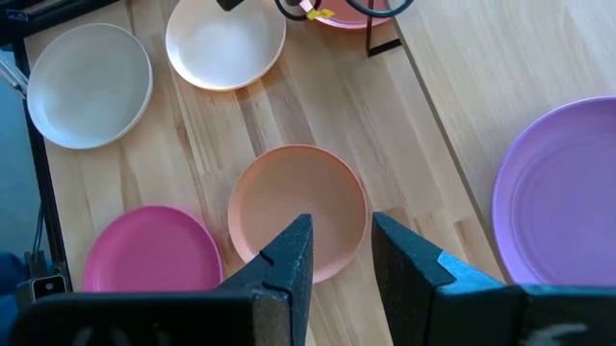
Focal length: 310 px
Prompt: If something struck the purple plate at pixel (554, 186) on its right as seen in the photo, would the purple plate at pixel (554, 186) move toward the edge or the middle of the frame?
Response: The middle

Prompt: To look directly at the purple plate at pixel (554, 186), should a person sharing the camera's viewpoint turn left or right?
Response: Right

